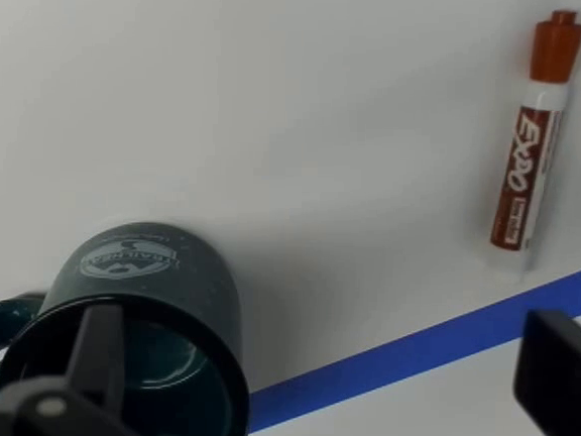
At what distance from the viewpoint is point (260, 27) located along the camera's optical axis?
13.09 inches

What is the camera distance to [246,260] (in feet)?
1.22

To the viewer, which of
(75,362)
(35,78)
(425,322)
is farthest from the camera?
(425,322)

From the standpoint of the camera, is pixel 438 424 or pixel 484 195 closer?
pixel 484 195

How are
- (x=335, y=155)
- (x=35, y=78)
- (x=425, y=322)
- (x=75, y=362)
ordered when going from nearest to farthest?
(x=75, y=362) < (x=35, y=78) < (x=335, y=155) < (x=425, y=322)

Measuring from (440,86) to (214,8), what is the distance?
0.350 feet

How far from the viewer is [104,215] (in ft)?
1.17

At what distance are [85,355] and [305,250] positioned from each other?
9.75 inches

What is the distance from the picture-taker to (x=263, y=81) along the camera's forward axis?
13.42 inches

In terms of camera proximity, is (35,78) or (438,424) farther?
(438,424)

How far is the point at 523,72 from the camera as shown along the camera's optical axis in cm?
34.9

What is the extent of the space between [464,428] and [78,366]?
0.33m

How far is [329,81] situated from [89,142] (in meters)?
0.12

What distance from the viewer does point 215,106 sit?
34.3 cm

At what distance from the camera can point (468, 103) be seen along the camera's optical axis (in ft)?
1.16

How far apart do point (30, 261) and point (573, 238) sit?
0.27 meters

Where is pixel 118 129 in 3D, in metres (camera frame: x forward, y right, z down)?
(0.343, -0.081, -0.042)

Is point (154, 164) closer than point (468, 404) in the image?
Yes

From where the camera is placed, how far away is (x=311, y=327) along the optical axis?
388 mm

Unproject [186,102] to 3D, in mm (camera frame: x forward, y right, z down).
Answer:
(341, -49, -53)

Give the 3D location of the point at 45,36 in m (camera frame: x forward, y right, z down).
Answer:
(0.325, -0.110, -0.082)

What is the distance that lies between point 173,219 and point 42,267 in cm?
7.4

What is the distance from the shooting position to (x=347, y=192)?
363mm
